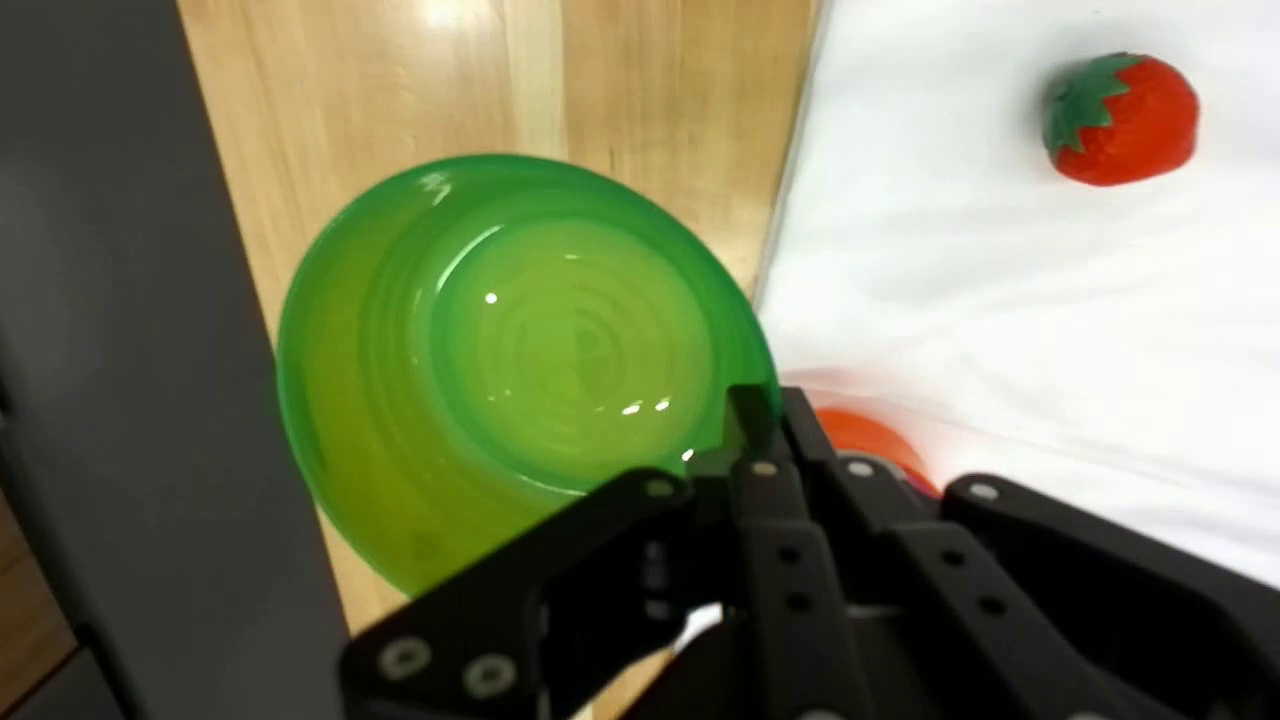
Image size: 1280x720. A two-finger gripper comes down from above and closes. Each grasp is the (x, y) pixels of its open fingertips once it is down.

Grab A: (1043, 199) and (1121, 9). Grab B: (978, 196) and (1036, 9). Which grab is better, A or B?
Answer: A

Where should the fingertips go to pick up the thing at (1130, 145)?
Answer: [[1038, 193], [1183, 32]]

